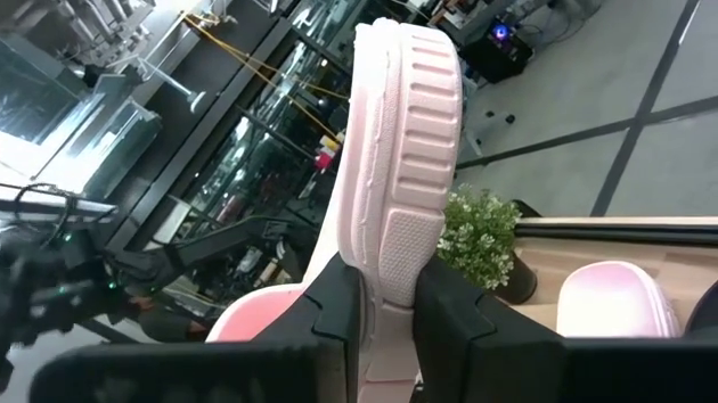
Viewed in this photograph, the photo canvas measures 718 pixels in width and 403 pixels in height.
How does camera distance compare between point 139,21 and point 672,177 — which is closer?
point 672,177

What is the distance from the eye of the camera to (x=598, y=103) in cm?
211.6

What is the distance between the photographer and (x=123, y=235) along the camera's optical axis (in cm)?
430.6

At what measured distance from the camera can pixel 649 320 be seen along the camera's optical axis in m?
0.260

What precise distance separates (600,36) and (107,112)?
3.891 m

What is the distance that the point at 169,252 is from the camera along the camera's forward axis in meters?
0.594

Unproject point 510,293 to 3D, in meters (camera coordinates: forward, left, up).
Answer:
(0.589, -0.238, -0.145)

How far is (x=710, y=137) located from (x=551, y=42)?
1937 millimetres

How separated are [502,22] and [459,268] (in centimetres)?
330.8

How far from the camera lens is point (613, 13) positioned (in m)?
2.524

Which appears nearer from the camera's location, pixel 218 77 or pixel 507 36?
pixel 507 36

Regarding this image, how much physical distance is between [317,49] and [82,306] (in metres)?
4.542

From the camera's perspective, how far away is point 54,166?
3.036 metres

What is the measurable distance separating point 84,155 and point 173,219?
1.287 meters

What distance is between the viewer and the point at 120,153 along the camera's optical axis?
3785mm

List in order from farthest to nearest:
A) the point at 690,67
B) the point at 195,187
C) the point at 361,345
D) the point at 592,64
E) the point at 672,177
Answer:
the point at 195,187, the point at 592,64, the point at 690,67, the point at 672,177, the point at 361,345

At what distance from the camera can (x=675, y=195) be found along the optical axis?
1423 mm

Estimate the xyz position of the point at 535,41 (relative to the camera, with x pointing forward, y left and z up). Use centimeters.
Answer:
(322.7, -154.0, 140.1)

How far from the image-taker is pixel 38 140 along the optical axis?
8.068ft

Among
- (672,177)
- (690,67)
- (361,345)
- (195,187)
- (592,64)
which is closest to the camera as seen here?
(361,345)

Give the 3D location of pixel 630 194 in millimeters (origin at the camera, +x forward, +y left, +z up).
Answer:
(1591, -1166, 32)

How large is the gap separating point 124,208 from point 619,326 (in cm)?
499.1

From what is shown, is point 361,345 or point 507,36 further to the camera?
point 507,36
